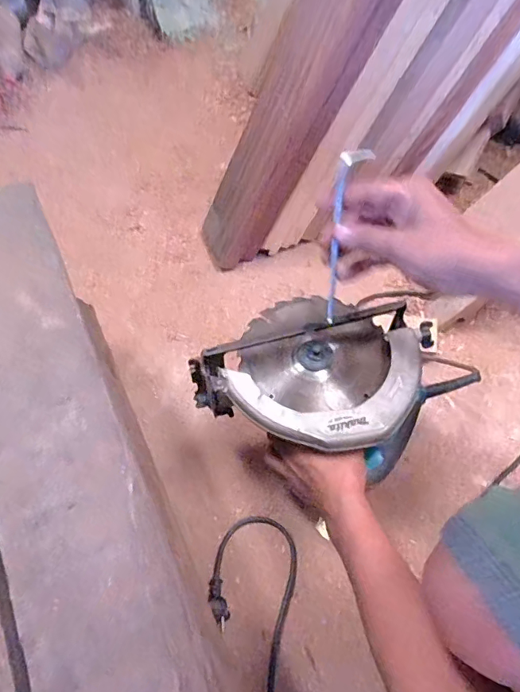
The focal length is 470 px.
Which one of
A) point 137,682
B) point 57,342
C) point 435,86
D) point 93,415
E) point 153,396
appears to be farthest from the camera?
point 435,86

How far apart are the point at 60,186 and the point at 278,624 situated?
3.269ft

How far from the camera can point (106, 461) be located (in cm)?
36.3

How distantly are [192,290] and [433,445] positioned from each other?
0.506 metres

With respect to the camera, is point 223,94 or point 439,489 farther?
point 223,94

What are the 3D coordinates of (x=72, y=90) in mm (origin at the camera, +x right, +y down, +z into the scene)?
(-508, -671, 1359)

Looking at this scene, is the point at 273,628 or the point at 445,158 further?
the point at 445,158

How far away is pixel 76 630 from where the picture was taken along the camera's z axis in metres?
0.286

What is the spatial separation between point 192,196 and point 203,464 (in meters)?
0.632

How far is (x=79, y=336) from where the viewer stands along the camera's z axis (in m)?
0.426

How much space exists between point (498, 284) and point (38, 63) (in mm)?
1489

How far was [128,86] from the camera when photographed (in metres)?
1.359

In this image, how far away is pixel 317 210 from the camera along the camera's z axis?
95.0cm

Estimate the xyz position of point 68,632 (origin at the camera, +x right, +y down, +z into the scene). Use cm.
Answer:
(-12.8, 19.3, 28.4)

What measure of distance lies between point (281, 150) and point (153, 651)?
2.696 feet

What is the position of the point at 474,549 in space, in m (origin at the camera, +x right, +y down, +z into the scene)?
(0.109, 0.105, 0.237)

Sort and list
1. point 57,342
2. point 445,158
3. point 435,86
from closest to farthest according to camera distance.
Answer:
point 57,342
point 435,86
point 445,158

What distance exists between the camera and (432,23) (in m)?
0.779

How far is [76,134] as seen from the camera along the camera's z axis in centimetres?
123.1

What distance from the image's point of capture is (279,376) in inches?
21.62

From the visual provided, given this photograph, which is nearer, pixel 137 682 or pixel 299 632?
pixel 137 682

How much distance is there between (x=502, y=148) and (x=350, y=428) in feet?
2.998

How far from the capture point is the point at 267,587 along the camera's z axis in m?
0.603
